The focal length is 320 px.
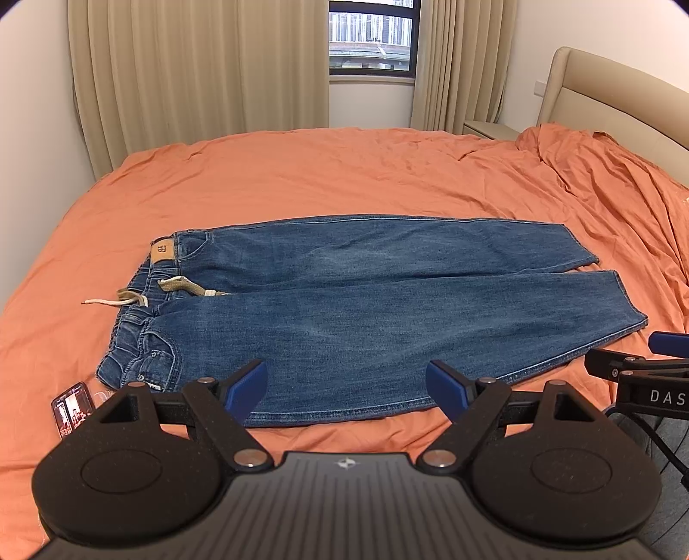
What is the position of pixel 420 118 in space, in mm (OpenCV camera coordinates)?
(418, -976, 1620)

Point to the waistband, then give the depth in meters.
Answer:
(142, 310), 0.380 meters

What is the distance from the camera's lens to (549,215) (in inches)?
27.52

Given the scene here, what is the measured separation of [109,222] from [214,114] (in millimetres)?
1046

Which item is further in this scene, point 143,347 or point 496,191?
point 496,191

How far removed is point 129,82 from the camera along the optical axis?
41.49 inches

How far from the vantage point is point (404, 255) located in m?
0.550

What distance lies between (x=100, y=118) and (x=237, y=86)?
2.450 ft

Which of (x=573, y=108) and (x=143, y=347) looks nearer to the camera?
(x=143, y=347)

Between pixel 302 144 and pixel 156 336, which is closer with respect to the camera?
pixel 156 336

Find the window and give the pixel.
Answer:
(372, 38)

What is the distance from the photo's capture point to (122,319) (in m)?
0.354

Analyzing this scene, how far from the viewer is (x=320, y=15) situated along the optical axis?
111.2 cm

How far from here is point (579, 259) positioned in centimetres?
57.2

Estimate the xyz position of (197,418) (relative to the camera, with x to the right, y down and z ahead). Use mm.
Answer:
(-39, 34, 74)

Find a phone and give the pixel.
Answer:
(71, 407)

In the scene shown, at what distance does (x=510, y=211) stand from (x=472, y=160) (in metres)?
0.319

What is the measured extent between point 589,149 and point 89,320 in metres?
1.486

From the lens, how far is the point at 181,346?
1.155 feet

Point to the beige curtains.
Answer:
(198, 73)

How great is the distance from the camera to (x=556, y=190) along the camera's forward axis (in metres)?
0.788
